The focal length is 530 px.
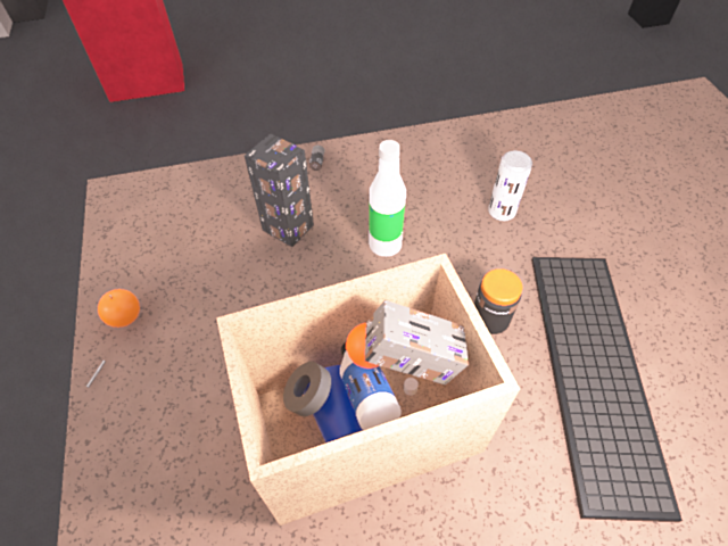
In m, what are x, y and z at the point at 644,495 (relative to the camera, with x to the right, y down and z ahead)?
(0.375, 0.298, 0.710)

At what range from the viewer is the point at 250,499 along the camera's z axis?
28.56 inches

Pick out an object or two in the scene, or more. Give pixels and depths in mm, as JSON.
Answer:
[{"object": "keyboard", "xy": [601, 396], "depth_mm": 792}, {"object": "box", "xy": [281, 189], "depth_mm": 861}, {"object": "bottle", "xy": [369, 394], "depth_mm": 659}, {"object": "jar", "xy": [498, 299], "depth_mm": 792}]

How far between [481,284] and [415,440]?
0.983ft

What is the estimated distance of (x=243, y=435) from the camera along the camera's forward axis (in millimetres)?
555

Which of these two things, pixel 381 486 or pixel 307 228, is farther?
pixel 307 228

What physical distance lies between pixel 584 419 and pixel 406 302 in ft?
1.037

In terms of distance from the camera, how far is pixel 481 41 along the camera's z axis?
266.5 cm

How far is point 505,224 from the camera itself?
1.014 metres

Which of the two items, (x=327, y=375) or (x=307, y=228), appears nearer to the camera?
(x=327, y=375)

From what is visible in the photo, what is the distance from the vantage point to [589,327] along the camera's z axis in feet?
2.829

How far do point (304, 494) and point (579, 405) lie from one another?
1.394 feet

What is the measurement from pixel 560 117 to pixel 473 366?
0.770m

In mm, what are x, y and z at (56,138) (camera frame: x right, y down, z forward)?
(-1304, -571, 2249)

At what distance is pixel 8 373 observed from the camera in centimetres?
161.3

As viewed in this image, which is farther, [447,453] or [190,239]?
[190,239]

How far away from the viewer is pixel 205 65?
8.387ft

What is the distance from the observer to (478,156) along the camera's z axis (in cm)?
112.7
